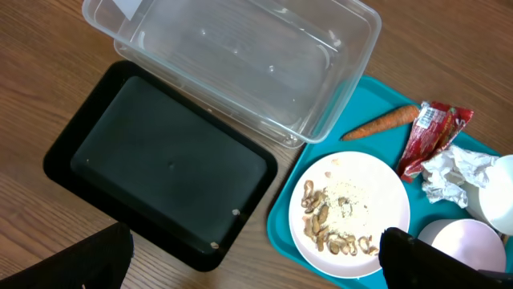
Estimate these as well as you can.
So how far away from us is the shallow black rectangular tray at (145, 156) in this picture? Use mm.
380 mm or so.
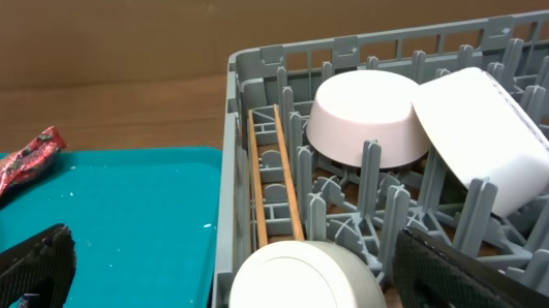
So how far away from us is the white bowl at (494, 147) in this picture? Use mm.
214 mm or so.
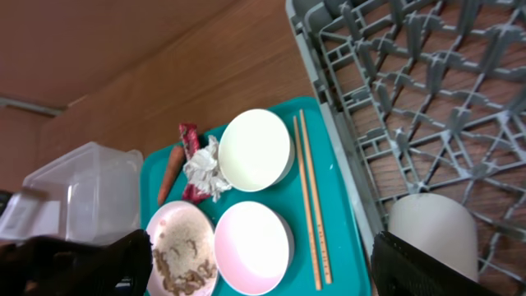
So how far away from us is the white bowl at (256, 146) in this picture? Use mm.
394 mm or so.
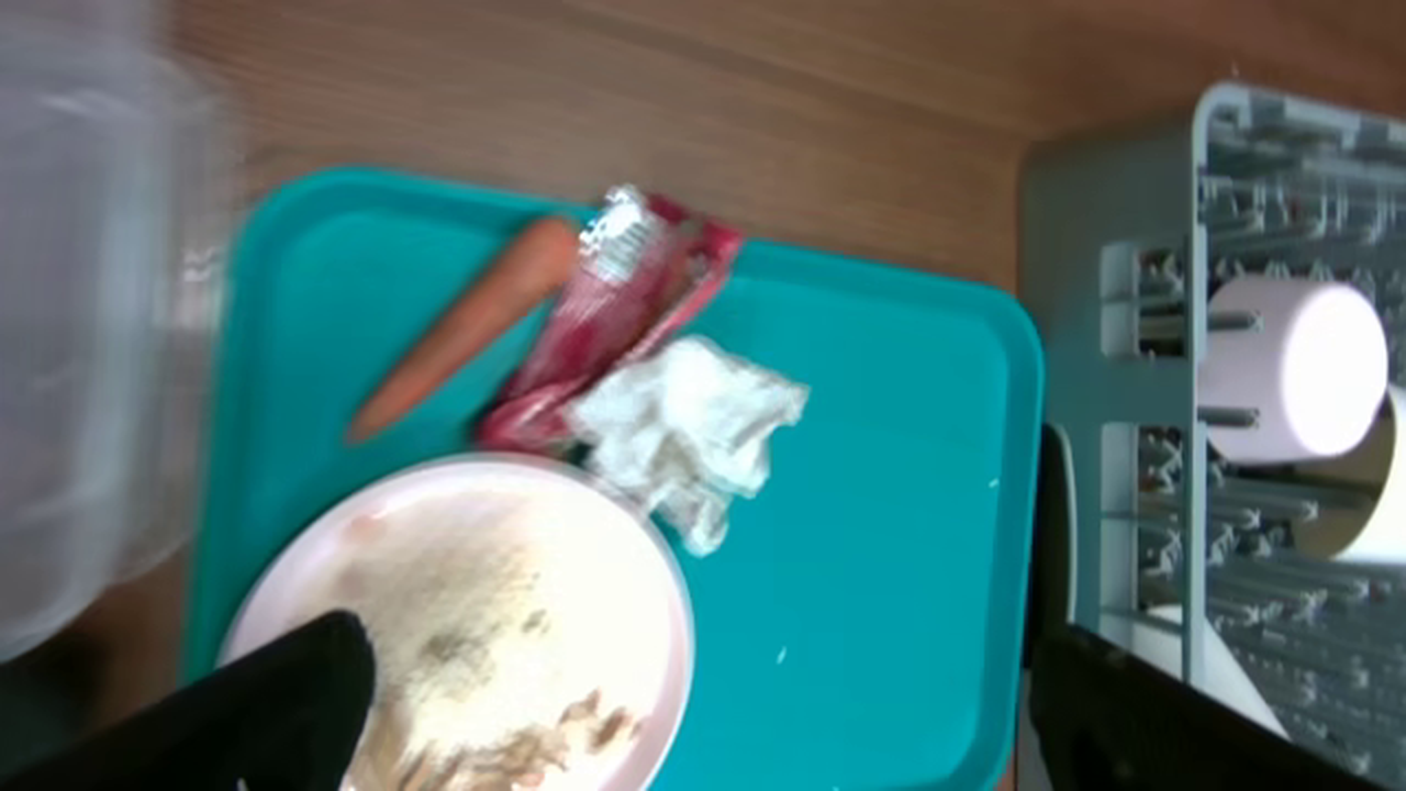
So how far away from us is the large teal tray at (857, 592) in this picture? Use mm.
390 mm or so.
